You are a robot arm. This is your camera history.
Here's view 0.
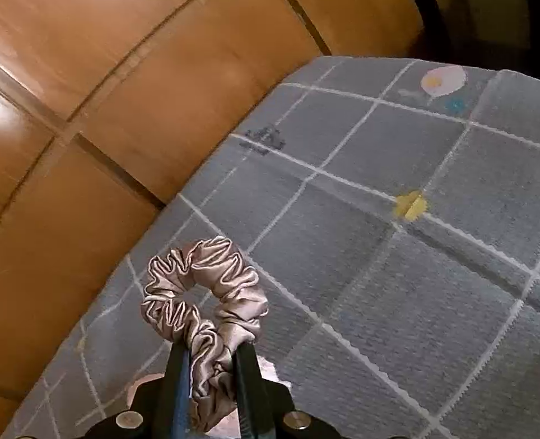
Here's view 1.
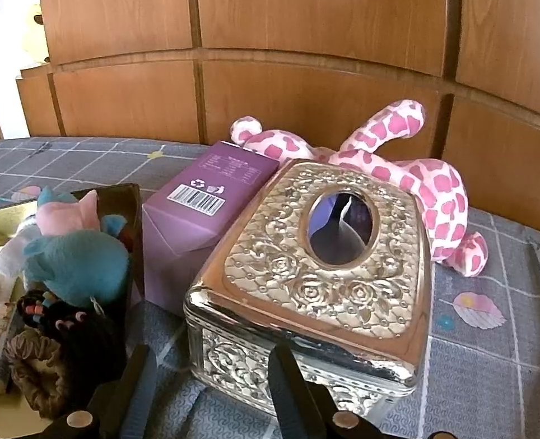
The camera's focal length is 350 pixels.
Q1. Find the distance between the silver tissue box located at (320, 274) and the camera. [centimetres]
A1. 16.3

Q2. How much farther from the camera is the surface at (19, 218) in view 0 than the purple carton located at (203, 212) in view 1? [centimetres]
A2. 11.6

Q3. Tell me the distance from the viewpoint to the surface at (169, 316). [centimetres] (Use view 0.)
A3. 10.8

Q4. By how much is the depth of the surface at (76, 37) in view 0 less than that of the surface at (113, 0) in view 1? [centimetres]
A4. 17.1

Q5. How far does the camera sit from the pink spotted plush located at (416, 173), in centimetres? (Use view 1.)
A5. 27.4

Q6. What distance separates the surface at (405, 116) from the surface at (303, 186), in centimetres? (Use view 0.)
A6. 12.0

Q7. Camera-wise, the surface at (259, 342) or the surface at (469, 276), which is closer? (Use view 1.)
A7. surface at (259, 342)

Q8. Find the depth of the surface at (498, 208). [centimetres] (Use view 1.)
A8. 46.3

